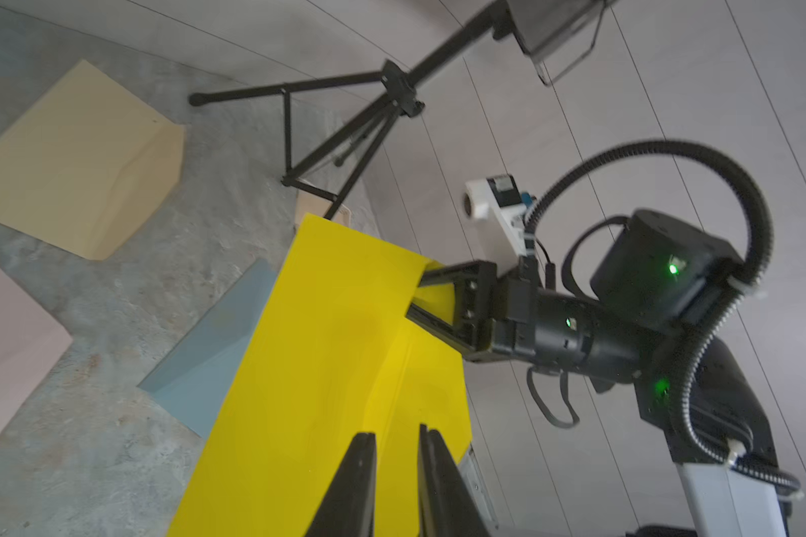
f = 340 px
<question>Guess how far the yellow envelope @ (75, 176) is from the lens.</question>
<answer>Approximately 37 cm.</answer>
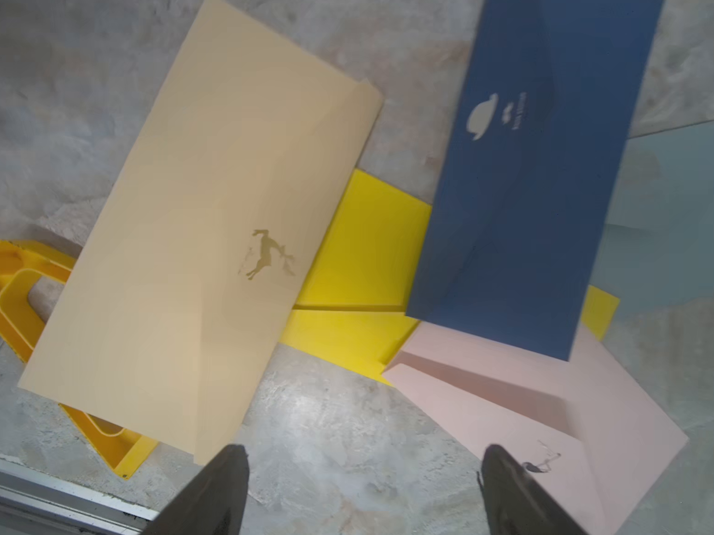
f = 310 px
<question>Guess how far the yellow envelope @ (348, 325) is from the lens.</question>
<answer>Approximately 20 cm.</answer>
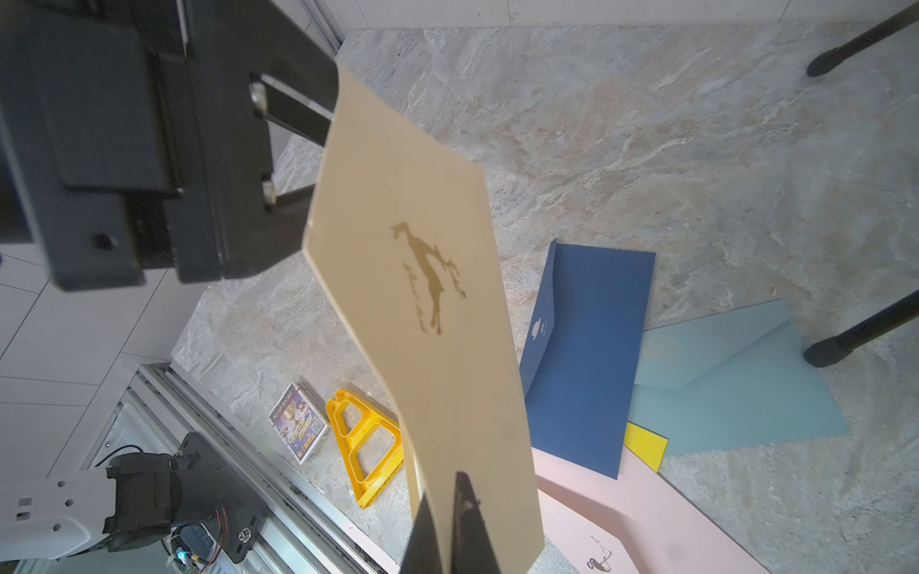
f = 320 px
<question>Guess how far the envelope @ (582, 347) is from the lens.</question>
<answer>Approximately 35 cm.</answer>
